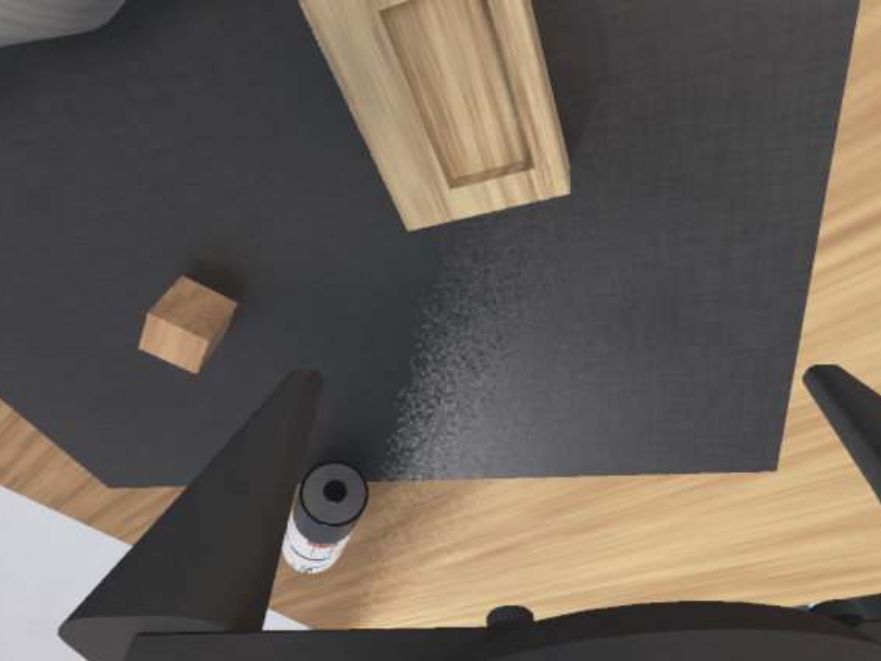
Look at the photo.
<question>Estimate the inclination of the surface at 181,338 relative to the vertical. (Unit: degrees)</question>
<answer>89 deg.</answer>
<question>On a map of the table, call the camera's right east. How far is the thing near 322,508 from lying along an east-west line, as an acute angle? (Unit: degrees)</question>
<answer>71 deg.</answer>
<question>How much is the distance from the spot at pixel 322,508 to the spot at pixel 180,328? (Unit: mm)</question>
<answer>113mm.</answer>
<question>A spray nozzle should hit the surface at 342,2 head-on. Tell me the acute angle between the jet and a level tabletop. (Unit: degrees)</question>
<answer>90 deg.</answer>
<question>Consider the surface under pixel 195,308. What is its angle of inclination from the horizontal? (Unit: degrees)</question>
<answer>90 deg.</answer>
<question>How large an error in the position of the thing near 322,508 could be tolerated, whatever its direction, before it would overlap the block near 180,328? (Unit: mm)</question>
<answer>82mm.</answer>
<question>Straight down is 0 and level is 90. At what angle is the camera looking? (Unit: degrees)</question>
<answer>45 deg.</answer>
